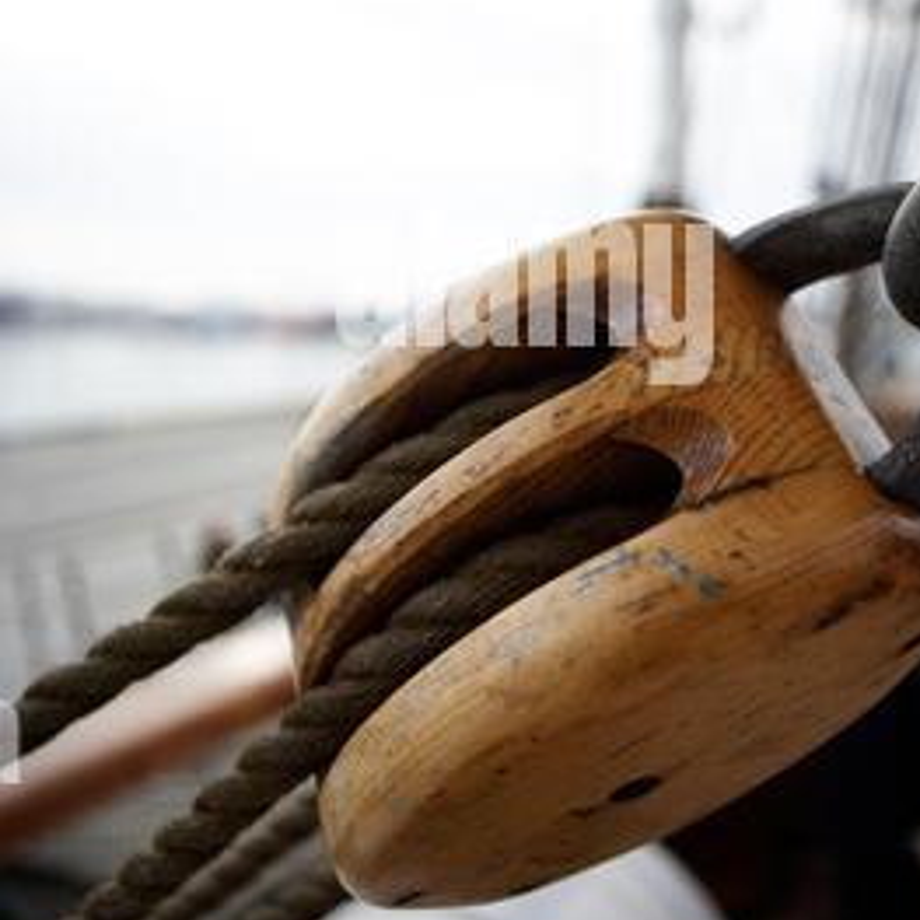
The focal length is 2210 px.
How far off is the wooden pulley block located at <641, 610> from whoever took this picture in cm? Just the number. 58.7
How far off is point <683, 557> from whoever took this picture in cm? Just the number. 59.4
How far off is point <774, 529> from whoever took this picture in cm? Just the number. 59.9
